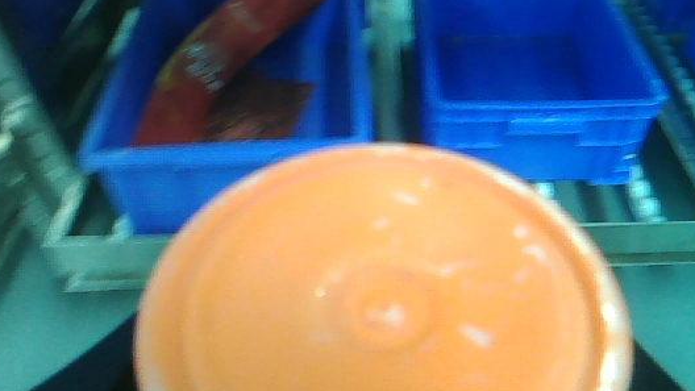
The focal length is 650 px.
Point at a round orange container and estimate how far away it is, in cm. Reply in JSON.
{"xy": [383, 308], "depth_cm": 8.8}
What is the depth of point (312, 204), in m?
0.100
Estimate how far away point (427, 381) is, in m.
0.082
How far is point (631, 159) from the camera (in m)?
1.008
